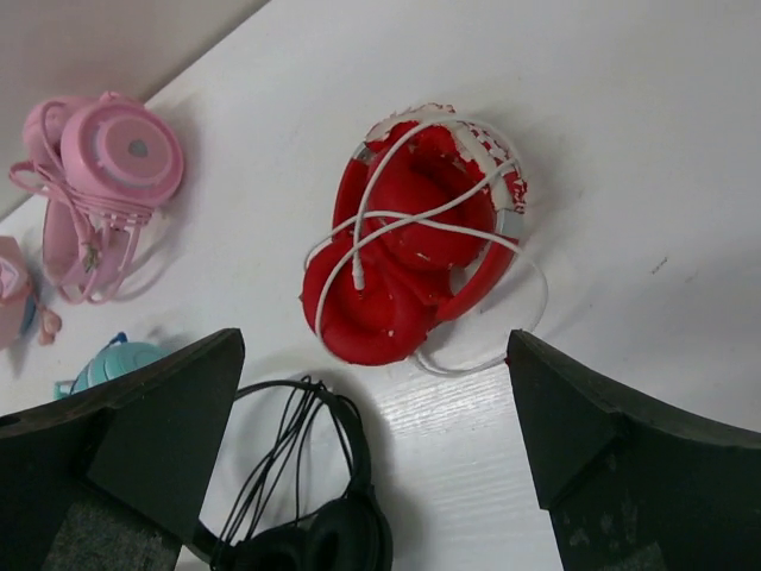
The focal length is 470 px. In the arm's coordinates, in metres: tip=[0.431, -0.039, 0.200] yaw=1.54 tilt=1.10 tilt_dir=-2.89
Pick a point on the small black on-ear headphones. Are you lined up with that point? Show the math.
Small black on-ear headphones: pixel (345, 535)
Spot straight below the gripper: (517, 351)
Offset right in the image ≈ -0.102 m
Offset up in the image ≈ -0.118 m
Image right, in the arm's axes = (cos(yaw), sin(yaw)) = (cos(1.54), sin(1.54)) = (0.031, 1.000)
Image up, in the arm's axes = (-sin(yaw), cos(yaw)) = (-1.000, 0.031)
Move = offset right × image right + offset up × image up = -0.102 × (0.031, 1.000) + (-0.118) × (-1.000, 0.031) = (0.115, -0.106) m
Goal = tip + move = (0.431, -0.039) + (0.115, -0.106) = (0.546, -0.145) m
Length of the move = √(0.115² + (-0.106)²) = 0.156 m
Lined up (within 0.02 m)? 0.156 ≥ 0.02, so no
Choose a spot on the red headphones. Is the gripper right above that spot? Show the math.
Red headphones: pixel (434, 151)
Spot straight below the gripper: (517, 351)
Offset right in the image ≈ -0.034 m
Offset up in the image ≈ 0.123 m
Image right, in the arm's axes = (cos(yaw), sin(yaw)) = (cos(1.54), sin(1.54)) = (0.031, 1.000)
Image up, in the arm's axes = (-sin(yaw), cos(yaw)) = (-1.000, 0.031)
Move = offset right × image right + offset up × image up = -0.034 × (0.031, 1.000) + 0.123 × (-1.000, 0.031) = (-0.124, -0.030) m
Goal = tip + move = (0.431, -0.039) + (-0.124, -0.030) = (0.307, -0.069) m
Length of the move = √((-0.124)² + (-0.030)²) = 0.128 m
Lined up (within 0.02 m)? 0.128 ≥ 0.02, so no
